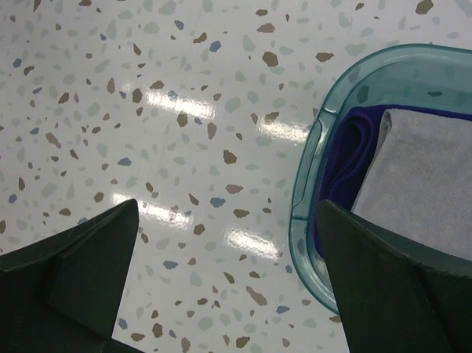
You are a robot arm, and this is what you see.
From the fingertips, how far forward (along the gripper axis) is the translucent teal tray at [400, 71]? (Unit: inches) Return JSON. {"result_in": 6.3}
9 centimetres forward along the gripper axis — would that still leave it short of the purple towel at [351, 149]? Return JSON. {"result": true}
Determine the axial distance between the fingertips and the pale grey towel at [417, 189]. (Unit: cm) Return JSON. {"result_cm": 9.0}
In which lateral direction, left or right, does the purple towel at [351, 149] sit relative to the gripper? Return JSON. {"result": "right"}
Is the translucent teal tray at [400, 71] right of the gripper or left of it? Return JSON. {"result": "right"}
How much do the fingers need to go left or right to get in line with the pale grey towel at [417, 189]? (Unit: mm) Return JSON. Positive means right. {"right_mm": 180}
